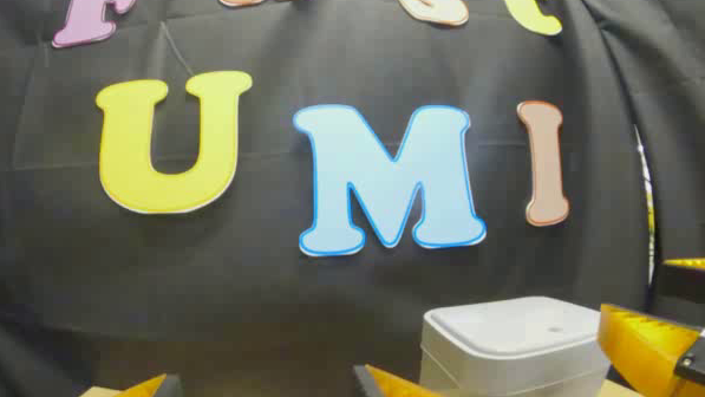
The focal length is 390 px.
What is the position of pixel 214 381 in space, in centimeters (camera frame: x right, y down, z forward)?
(-27.6, 45.5, 69.1)

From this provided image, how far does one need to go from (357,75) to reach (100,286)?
0.76 meters

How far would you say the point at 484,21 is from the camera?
890mm

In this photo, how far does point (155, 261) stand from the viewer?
0.68 m

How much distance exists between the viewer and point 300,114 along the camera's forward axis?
2.478 feet

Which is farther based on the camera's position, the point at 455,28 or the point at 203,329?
the point at 455,28

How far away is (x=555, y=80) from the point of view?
3.007ft

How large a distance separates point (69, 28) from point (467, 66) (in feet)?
3.35

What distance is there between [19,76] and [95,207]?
48.3 cm

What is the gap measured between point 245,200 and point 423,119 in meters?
0.43

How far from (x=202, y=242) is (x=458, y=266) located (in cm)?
54.1

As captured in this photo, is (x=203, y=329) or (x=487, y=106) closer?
(x=203, y=329)

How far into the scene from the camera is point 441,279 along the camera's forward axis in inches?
30.48

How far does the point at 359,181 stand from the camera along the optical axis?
76.1 centimetres

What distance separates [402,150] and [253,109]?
1.070ft

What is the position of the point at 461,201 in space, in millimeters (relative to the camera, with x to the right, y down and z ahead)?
(238, 6, 797)

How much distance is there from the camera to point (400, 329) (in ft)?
2.46

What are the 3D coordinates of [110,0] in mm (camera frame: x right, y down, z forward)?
(-583, -603, 703)

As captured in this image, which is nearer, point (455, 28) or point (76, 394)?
point (76, 394)

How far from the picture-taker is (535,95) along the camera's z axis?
89.1 centimetres

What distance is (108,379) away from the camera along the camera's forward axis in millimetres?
631
